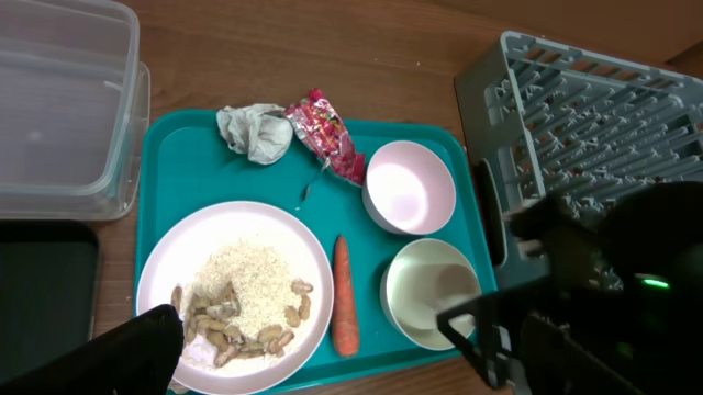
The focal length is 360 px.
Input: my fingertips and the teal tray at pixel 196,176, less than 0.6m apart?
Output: yes
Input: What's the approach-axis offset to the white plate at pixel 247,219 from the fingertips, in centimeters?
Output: 26.4cm
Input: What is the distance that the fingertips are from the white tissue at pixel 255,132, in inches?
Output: 12.3in
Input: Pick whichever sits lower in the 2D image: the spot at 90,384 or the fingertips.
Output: the spot at 90,384
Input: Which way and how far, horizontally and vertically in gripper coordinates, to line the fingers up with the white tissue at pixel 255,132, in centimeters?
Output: left 10.2cm, down 3.0cm
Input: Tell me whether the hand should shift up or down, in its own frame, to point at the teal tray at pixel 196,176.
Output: down
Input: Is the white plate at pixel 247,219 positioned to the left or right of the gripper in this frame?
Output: left
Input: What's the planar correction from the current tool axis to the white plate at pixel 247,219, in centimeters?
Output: left 11.3cm, down 11.8cm
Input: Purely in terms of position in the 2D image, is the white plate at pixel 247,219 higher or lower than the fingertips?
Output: higher
